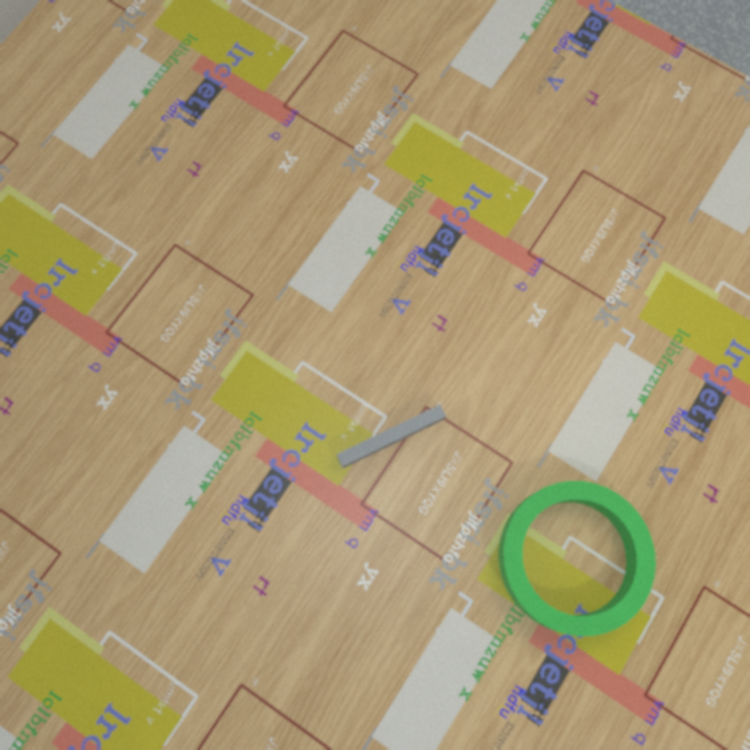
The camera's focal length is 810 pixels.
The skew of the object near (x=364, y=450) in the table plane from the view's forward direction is 63 degrees.
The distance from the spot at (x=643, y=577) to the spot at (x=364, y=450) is 8.0 inches.
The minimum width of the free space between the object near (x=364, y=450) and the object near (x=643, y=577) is 3.1 inches.
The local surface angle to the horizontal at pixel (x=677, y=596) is 0 degrees.
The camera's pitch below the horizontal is 76 degrees.
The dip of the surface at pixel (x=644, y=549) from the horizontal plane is 0 degrees.
